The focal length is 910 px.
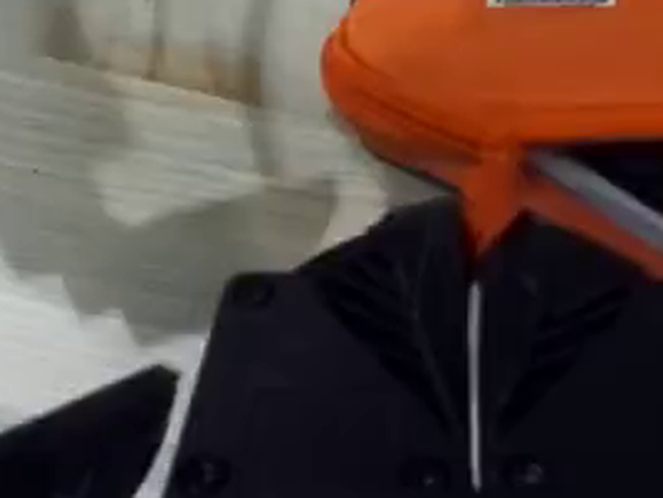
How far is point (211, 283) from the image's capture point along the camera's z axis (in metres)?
0.35

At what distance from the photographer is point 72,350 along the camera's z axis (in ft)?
1.19

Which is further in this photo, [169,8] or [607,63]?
[169,8]

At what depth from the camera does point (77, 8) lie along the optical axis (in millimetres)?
322

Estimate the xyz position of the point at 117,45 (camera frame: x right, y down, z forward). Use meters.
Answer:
(-0.073, -0.071, 0.324)

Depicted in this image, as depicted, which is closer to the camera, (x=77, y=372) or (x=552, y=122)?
(x=552, y=122)

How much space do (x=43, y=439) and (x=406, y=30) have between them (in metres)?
0.13

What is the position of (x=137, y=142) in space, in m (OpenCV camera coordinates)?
(-0.068, -0.038, 0.334)

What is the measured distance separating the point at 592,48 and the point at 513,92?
0.02 metres

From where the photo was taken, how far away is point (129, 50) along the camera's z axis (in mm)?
324

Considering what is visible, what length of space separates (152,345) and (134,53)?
110 millimetres

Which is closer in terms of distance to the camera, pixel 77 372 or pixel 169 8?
pixel 169 8

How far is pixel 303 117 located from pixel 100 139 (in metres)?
0.07

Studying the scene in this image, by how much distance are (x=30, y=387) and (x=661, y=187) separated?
0.25 m

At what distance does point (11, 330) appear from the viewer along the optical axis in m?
0.36

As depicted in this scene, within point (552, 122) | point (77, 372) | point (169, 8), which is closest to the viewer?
point (552, 122)

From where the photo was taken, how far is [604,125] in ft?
0.66

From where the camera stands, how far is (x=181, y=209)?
339mm

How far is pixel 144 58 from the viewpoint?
32.4cm

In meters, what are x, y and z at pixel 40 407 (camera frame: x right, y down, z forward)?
(-0.109, 0.059, 0.374)

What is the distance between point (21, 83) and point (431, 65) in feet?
0.58

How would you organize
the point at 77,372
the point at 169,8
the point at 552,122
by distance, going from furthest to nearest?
the point at 77,372
the point at 169,8
the point at 552,122

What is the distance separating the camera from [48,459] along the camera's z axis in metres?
0.18
